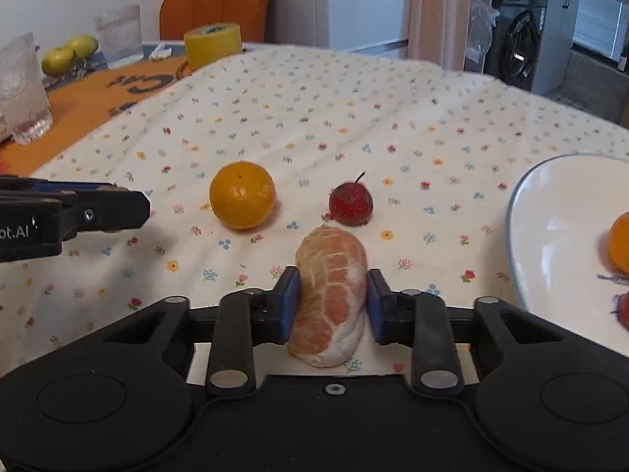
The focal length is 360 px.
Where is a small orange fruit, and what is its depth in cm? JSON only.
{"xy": [243, 194], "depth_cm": 19.3}
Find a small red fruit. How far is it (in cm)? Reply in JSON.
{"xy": [350, 203], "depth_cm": 20.5}
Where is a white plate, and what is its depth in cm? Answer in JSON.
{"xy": [566, 203], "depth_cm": 19.0}
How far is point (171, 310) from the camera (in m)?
0.08
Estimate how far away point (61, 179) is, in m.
0.25
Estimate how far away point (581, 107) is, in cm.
207.4
